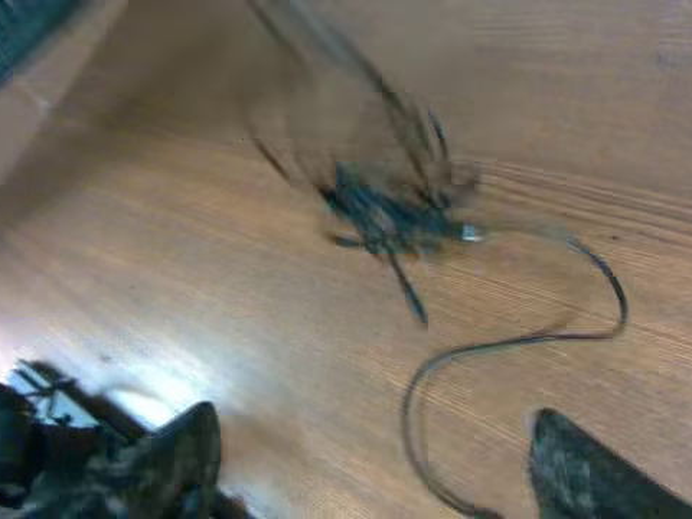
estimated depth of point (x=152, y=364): 49 centimetres
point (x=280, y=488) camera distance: 38 centimetres
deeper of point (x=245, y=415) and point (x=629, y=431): point (x=245, y=415)
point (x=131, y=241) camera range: 59 centimetres
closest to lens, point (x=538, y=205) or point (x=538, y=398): point (x=538, y=398)
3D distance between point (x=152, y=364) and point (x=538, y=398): 38 centimetres
